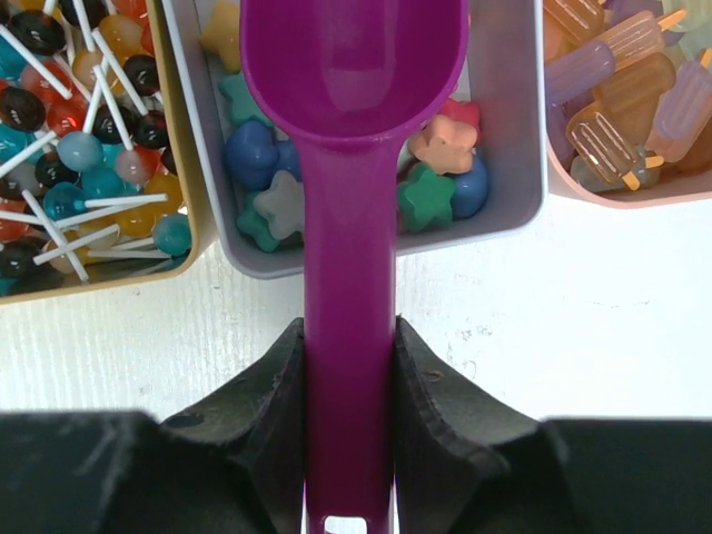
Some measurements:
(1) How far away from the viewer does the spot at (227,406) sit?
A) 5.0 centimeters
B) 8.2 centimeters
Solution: B
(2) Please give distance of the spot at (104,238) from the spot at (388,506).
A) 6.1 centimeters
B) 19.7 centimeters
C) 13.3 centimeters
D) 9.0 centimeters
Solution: C
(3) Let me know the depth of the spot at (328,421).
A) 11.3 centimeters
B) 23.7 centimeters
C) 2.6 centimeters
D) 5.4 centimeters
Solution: A
